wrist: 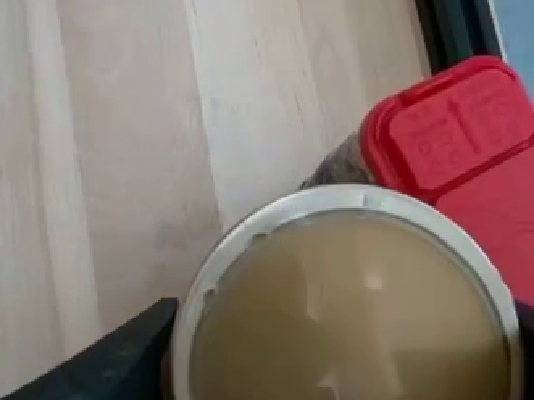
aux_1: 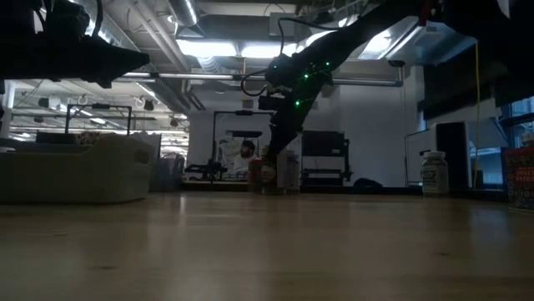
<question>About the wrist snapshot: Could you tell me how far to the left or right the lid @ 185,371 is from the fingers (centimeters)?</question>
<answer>Estimate: 2.5 cm to the left.</answer>
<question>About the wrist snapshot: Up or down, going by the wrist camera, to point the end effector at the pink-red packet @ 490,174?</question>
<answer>Shift up, then it points at the pink-red packet @ 490,174.</answer>
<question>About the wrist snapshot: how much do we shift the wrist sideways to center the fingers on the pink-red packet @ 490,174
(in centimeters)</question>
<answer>4.0 cm to the right or so.</answer>
